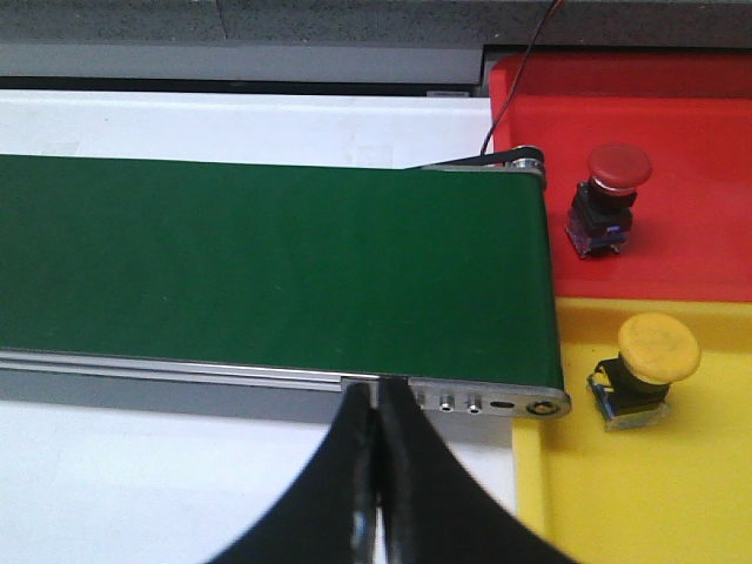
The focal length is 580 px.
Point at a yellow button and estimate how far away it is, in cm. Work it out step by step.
Pixel: (659, 347)
Opposite edges: (623, 358), (693, 337)
Apparent size = √((693 - 623)² + (358 - 337)²) = 73 px
True size ≈ 3.6 cm
Depth = focal length × true size / apparent size = 580 × 3.6 / 73 = 28.6 cm
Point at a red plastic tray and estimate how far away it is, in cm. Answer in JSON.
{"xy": [679, 106], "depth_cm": 50.1}
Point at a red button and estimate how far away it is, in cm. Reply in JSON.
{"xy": [619, 165], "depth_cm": 35.9}
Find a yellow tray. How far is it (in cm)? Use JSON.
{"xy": [662, 492], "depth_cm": 31.4}
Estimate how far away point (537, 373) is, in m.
0.287
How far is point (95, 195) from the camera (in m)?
0.378
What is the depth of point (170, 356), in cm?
30.4
